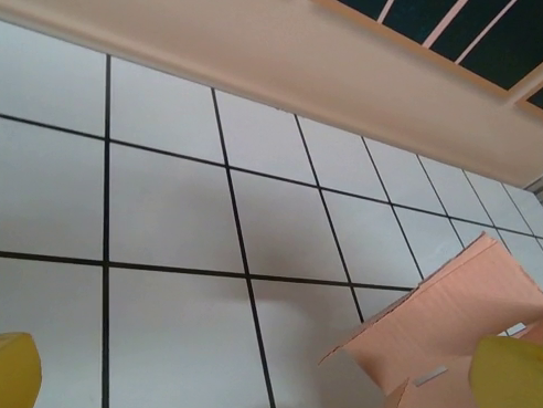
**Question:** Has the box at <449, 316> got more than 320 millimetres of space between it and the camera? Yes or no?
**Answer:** No.

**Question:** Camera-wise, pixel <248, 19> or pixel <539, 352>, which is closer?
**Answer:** Pixel <539, 352>.

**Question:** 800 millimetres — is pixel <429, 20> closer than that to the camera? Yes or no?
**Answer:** Yes.

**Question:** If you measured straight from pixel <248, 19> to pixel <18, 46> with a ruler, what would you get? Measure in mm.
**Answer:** Around 200 millimetres.

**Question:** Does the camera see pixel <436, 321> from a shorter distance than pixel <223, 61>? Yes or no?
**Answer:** Yes.

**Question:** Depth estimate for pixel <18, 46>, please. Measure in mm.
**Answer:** Around 313 millimetres.

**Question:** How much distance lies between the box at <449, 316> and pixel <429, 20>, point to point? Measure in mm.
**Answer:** Around 350 millimetres.

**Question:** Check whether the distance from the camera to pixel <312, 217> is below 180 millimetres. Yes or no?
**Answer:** No.

